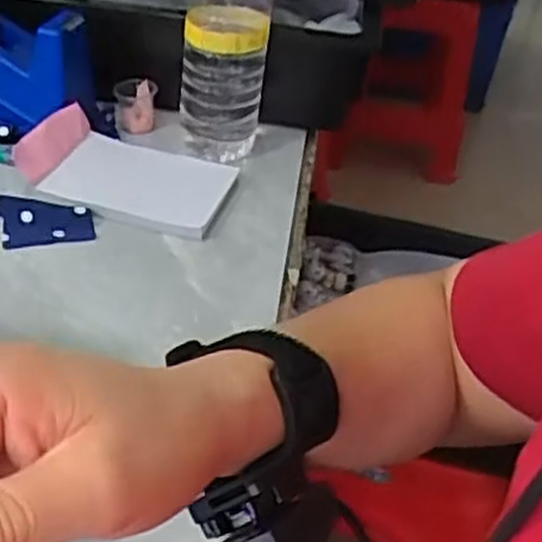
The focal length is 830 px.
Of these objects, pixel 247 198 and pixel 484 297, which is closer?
pixel 484 297

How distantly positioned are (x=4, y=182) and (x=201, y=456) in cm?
41.7

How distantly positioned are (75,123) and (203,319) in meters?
0.213

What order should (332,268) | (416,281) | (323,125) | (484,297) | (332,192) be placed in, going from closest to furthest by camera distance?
1. (484,297)
2. (416,281)
3. (323,125)
4. (332,268)
5. (332,192)

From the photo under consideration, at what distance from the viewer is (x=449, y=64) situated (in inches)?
79.54

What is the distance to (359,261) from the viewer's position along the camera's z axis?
3.165 ft

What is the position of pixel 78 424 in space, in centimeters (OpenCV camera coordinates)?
(-5.1, 4.1, 21.5)

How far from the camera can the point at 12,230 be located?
0.571 m

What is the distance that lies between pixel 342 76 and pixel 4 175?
0.288 m

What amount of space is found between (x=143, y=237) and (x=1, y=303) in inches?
4.51

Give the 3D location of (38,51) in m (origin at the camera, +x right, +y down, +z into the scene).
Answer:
(-0.174, -0.164, 0.614)

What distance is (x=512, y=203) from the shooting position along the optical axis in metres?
2.533

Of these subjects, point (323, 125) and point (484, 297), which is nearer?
point (484, 297)

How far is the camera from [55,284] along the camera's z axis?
0.541m

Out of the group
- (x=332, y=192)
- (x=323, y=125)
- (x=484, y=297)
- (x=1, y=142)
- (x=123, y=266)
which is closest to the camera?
(x=484, y=297)

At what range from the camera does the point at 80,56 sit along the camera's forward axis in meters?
0.645

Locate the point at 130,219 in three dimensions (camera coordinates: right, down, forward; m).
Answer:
(-0.102, -0.037, 0.593)

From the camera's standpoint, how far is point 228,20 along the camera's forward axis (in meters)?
0.620

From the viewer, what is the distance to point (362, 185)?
6.345ft

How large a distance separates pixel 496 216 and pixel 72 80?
2.041 meters

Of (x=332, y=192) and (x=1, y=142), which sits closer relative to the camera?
(x=1, y=142)

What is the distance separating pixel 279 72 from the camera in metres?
0.670

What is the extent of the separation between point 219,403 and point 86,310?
0.285 meters
